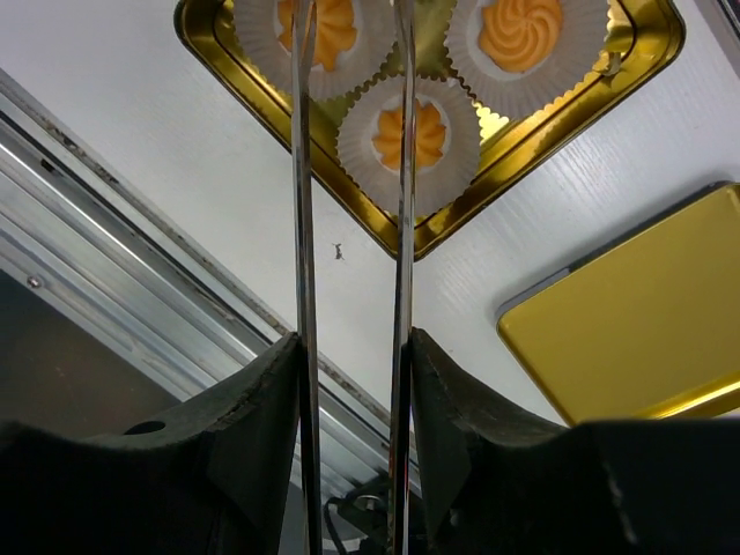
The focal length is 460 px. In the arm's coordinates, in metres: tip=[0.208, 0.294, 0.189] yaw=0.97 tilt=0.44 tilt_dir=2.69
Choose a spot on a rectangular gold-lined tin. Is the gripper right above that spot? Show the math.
Rectangular gold-lined tin: at (645, 28)
Going straight down, the gripper lands at: (378, 224)
Gap right in the picture ≈ 0.132 m
Gap up in the picture ≈ 0.097 m
Picture right, in the arm's axes = (cos(yaw), sin(yaw)) = (cos(0.97), sin(0.97)) = (0.565, 0.825)
Picture up, in the arm's axes = (-sin(yaw), cos(yaw)) = (-0.825, 0.565)
Move = gap right × picture right + gap up × picture up = 0.132 × (0.565, 0.825) + 0.097 × (-0.825, 0.565) = (-0.005, 0.164) m
New position = tip + move = (0.208, 0.294) + (-0.005, 0.164) = (0.203, 0.458) m
Length of the move = √((-0.005)² + 0.164²) = 0.164 m
Lined up (within 0.02 m)? 0.164 ≥ 0.02, so no
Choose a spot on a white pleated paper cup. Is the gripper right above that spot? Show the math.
White pleated paper cup: at (445, 179)
Going straight down, the gripper lands at: (378, 224)
Gap right in the picture ≈ 0.038 m
Gap up in the picture ≈ 0.021 m
Picture right, in the arm's axes = (cos(yaw), sin(yaw)) = (cos(0.97), sin(0.97)) = (0.565, 0.825)
Picture up, in the arm's axes = (-sin(yaw), cos(yaw)) = (-0.825, 0.565)
Move = gap right × picture right + gap up × picture up = 0.038 × (0.565, 0.825) + 0.021 × (-0.825, 0.565) = (0.004, 0.043) m
New position = tip + move = (0.208, 0.294) + (0.004, 0.043) = (0.212, 0.337) m
Length of the move = √(0.004² + 0.043²) = 0.043 m
Lined up (within 0.02 m)? 0.043 ≥ 0.02, so no
